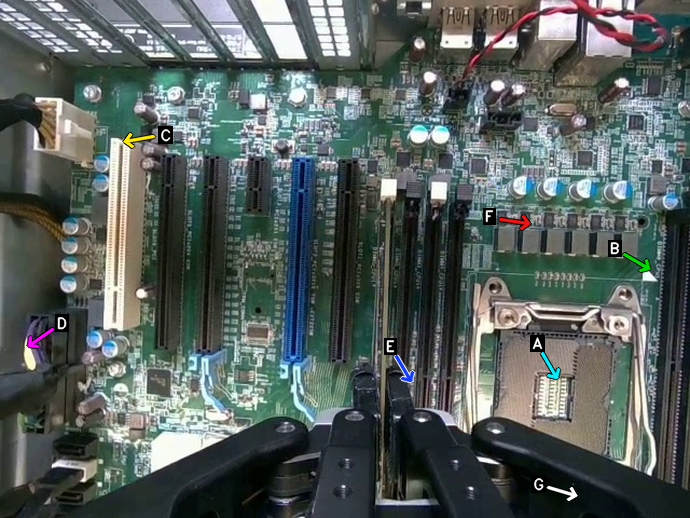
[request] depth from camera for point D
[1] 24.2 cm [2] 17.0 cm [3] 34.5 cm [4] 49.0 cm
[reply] [2]
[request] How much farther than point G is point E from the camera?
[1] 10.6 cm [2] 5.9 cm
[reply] [1]
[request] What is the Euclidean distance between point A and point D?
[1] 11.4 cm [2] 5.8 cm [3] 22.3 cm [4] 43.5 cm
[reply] [3]
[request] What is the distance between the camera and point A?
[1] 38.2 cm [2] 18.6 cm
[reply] [2]
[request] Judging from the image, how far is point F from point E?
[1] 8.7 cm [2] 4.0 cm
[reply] [1]
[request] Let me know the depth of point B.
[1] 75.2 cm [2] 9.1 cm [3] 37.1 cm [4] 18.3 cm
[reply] [4]
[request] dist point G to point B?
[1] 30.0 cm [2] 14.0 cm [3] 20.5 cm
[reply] [2]
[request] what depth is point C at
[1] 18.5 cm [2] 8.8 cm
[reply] [1]
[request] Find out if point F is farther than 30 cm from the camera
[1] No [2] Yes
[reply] [1]
